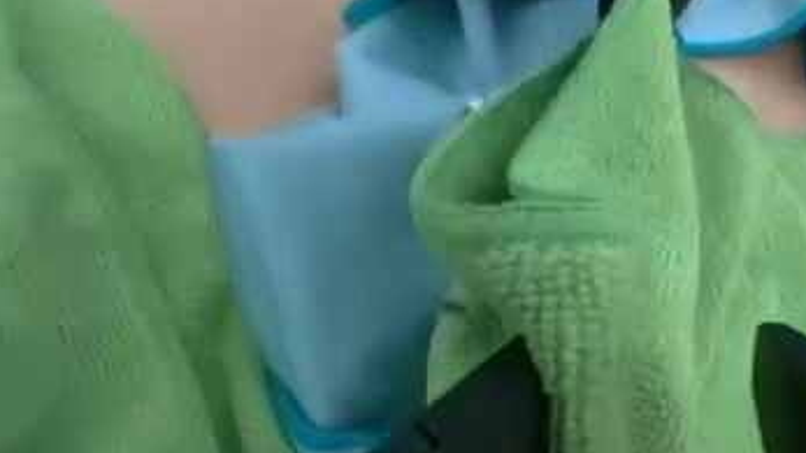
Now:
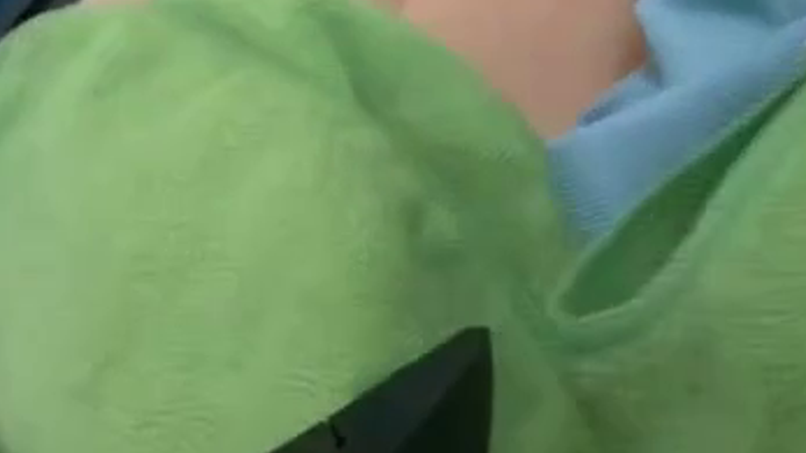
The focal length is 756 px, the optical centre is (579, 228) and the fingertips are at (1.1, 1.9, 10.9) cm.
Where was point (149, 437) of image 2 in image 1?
out of view
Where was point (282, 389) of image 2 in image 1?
out of view
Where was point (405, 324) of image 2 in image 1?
[4, 293]
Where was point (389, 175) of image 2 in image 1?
[31, 145]
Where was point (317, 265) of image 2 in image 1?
out of view
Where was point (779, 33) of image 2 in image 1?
[452, 99]
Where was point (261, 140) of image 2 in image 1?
out of view
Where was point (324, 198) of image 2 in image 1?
out of view
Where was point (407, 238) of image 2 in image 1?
[36, 211]
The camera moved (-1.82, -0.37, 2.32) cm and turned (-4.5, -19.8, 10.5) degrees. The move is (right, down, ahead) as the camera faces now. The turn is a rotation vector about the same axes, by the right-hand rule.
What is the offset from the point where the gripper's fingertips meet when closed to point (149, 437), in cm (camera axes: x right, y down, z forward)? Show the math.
Same point in image 1: out of view, so can't triangulate
Depth by eye ≈ 13.1 cm
Right of the camera = (x - centre x) · depth / focal length = (149 - 579) · 13.1 / 756 = -7.5 cm
Down from the camera = (y - centre y) · depth / focal length = (437 - 228) · 13.1 / 756 = 3.6 cm
From the fingertips = (right, down, depth) - fingertips = (-7.5, 3.6, 13.1) - (1.1, 1.9, 10.9) = (-8.6, 1.7, 2.2) cm
Is that point where the fingertips would close? no
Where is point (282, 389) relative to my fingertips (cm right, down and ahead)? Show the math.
Same point in image 1: out of view, so can't triangulate
Depth by eye ≈ 12.7 cm
Right of the camera = (x - centre x) · depth / focal length = (282 - 579) · 12.7 / 756 = -5.0 cm
Down from the camera = (y - centre y) · depth / focal length = (389 - 228) · 12.7 / 756 = 2.7 cm
From the fingertips = (right, down, depth) - fingertips = (-5.0, 2.7, 12.7) - (1.1, 1.9, 10.9) = (-6.1, 0.8, 1.8) cm
Is that point where the fingertips would close? no
